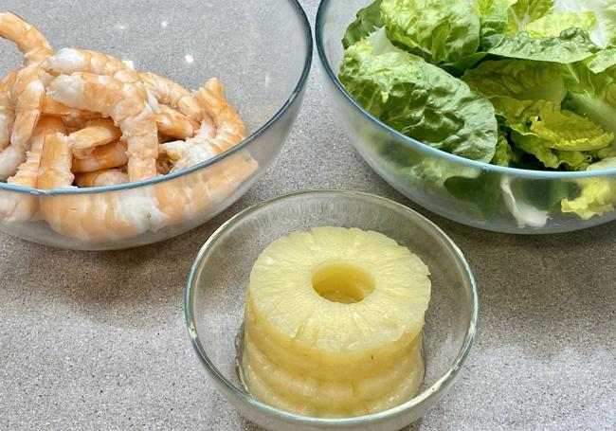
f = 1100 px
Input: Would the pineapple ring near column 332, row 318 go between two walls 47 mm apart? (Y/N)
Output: N
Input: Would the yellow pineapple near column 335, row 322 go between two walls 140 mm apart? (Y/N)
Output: Y
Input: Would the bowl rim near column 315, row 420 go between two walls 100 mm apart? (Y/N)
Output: N
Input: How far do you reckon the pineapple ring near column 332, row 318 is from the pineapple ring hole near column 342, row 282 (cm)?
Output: Roughly 4.1 cm
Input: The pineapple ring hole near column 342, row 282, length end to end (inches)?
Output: Roughly 1.1 in
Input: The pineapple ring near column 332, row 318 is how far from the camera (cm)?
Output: Roughly 48.3 cm
